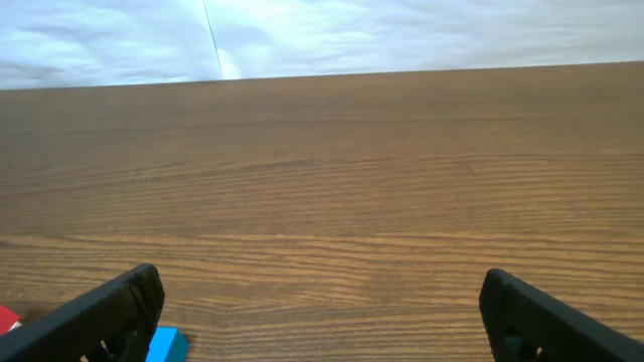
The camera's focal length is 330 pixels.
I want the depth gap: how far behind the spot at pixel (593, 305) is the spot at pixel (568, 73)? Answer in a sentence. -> The additional distance from the camera to the spot at pixel (568, 73), beyond the spot at pixel (593, 305), is 304mm.
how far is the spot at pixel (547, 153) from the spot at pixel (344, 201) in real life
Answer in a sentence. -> The real-world distance between the spot at pixel (344, 201) and the spot at pixel (547, 153) is approximately 254mm.
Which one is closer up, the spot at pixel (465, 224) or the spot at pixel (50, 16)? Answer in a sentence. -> Between the spot at pixel (50, 16) and the spot at pixel (465, 224), the nearer to the camera turns out to be the spot at pixel (465, 224).
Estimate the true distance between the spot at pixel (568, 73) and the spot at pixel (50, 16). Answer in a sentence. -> The real-world distance between the spot at pixel (568, 73) and the spot at pixel (50, 16) is approximately 897mm.
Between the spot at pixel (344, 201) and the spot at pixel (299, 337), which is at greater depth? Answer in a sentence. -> Of the spot at pixel (344, 201) and the spot at pixel (299, 337), the one farther from the camera is the spot at pixel (344, 201).
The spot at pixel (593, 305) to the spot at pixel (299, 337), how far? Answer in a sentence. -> The distance of the spot at pixel (593, 305) from the spot at pixel (299, 337) is about 221mm.
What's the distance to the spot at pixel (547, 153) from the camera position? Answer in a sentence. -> The spot at pixel (547, 153) lies at roughly 389mm from the camera.
